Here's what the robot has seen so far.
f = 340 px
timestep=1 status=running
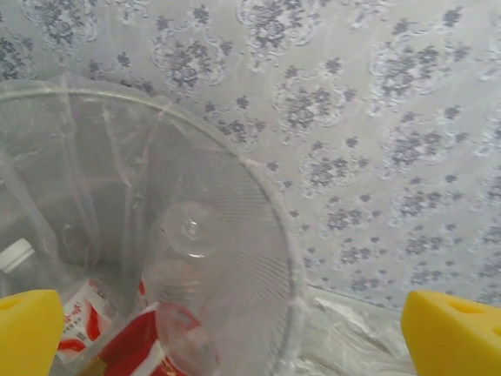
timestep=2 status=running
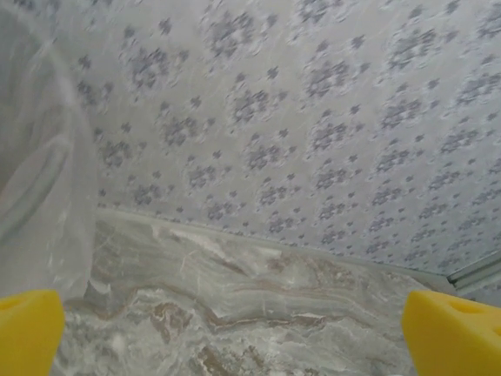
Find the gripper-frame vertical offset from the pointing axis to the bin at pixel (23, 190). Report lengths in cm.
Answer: Up: 0.5 centimetres
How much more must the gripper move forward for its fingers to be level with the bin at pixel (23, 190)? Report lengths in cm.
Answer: 6.1 centimetres
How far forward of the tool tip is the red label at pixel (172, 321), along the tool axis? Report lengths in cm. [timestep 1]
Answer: 12.4 centimetres
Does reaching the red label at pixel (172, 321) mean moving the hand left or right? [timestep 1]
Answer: Left
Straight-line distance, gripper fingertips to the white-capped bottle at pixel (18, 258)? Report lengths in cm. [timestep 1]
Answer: 28.7 centimetres
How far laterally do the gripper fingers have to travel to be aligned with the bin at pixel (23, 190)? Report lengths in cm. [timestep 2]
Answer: Left: 9.0 centimetres
